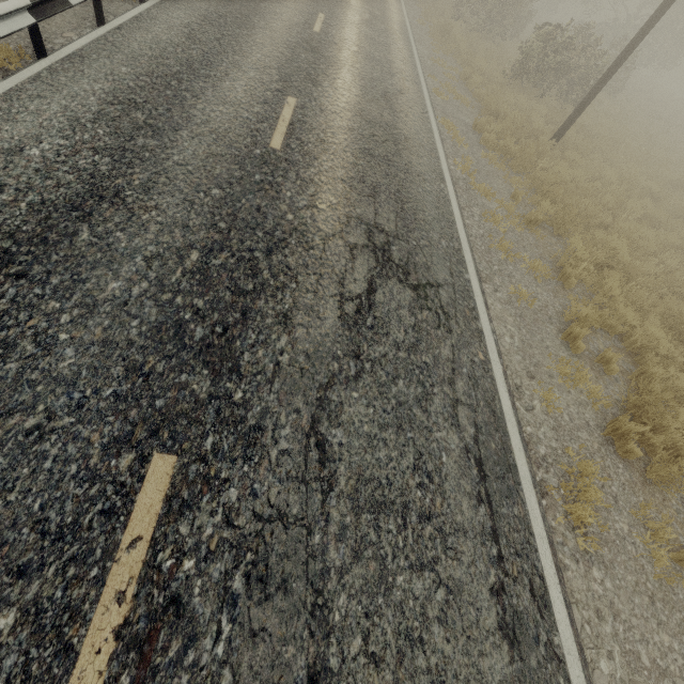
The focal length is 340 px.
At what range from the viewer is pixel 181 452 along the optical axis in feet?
8.98

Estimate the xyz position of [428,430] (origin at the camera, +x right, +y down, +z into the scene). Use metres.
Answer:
(0.92, 0.94, 3.66)

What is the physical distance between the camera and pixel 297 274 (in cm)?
428

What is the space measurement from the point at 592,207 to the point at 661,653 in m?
9.33

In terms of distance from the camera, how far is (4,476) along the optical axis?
2330 millimetres

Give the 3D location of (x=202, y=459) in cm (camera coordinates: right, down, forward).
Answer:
(-113, 95, 276)

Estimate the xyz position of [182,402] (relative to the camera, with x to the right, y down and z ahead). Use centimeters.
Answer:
(-138, 52, 296)

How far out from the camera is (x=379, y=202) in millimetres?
5922

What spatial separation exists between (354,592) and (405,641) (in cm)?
50

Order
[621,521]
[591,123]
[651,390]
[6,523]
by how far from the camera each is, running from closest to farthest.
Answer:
[6,523], [621,521], [651,390], [591,123]

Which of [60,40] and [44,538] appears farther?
[60,40]

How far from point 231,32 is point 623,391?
11150mm

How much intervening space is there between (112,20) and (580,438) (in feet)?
36.6

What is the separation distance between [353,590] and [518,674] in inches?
59.1

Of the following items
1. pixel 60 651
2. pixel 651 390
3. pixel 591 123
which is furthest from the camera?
pixel 591 123

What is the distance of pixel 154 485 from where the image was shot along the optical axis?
2557mm

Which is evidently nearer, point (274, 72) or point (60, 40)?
point (60, 40)

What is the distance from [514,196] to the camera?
27.6 ft

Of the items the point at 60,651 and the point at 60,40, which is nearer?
the point at 60,651

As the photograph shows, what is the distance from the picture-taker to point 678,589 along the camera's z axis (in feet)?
12.5

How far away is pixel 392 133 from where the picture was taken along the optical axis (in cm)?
784

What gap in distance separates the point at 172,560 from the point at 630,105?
109 feet

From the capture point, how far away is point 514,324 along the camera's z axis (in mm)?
5590
